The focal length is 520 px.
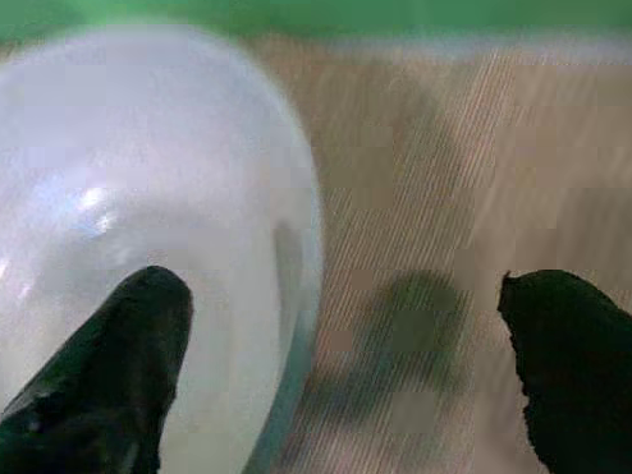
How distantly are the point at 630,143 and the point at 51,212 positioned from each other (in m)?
0.175

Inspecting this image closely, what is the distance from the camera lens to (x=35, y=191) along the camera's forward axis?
18.0 centimetres

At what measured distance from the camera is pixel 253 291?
137 mm

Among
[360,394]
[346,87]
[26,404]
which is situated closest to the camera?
[26,404]

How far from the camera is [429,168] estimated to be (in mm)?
141

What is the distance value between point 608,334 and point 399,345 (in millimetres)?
58

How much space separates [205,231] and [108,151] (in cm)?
5.2

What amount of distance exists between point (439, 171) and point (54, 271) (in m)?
0.127

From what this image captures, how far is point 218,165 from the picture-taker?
153mm

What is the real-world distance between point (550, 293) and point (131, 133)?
0.452ft

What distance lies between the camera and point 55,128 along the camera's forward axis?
17.5 cm

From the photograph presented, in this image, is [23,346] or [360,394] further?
[23,346]

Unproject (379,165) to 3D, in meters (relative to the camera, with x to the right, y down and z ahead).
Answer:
(0.018, -0.020, 0.146)

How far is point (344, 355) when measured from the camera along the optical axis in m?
0.130

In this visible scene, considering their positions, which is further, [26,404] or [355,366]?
[355,366]

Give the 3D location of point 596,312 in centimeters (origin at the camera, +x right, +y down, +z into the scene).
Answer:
(4.3, 1.2, 7.9)

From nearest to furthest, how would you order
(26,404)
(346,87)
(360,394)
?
(26,404) → (360,394) → (346,87)

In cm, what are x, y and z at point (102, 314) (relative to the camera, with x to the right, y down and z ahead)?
(-3.2, 1.2, 7.8)

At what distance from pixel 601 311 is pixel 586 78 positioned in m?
0.079

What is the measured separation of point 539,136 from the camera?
0.437 feet

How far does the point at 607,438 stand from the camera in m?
0.072

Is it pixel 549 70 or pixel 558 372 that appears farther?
pixel 549 70

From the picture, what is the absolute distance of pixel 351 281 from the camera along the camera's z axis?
13.6cm
